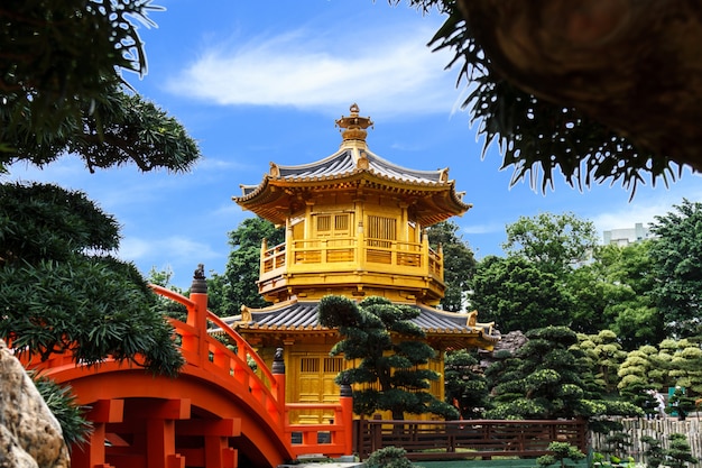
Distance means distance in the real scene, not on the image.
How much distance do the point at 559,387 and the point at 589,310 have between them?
20741mm

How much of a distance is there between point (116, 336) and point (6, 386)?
2.15 metres

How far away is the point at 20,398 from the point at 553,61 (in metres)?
3.26

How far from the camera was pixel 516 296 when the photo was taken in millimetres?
33750

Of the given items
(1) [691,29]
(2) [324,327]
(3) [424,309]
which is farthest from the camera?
(3) [424,309]

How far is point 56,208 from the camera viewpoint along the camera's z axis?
23.9ft

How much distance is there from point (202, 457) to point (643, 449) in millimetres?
12620

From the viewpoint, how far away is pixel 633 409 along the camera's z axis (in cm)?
1641

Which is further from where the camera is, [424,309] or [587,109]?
[424,309]

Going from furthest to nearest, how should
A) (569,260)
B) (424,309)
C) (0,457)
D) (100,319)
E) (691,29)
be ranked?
(569,260)
(424,309)
(100,319)
(0,457)
(691,29)

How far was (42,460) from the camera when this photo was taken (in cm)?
382

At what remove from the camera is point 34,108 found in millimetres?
2500

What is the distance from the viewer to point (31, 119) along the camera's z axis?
8.22 ft

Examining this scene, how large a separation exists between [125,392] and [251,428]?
3236mm

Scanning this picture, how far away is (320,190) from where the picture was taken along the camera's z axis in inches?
728

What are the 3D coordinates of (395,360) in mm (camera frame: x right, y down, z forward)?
(834, 2387, 14438)

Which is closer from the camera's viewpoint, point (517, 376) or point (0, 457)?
point (0, 457)

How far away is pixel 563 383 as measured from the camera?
52.3 ft

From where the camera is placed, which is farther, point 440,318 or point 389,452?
point 440,318

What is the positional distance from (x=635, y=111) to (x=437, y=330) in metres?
15.8

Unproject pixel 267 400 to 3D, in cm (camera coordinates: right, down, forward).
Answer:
(-139, 277, 1277)

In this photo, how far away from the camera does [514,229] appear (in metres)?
38.9

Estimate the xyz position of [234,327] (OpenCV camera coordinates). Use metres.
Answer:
(-2.64, 2.12, 17.44)
